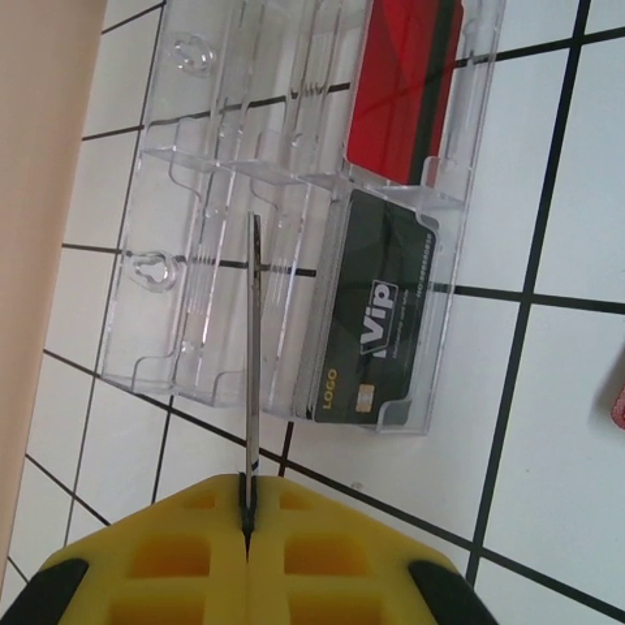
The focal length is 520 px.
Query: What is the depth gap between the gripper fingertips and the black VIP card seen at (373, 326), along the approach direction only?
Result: 10.7 cm
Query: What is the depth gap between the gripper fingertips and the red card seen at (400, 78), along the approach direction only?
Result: 16.0 cm
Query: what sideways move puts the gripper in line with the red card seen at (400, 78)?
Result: right 6.2 cm
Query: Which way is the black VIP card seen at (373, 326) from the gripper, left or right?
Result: right
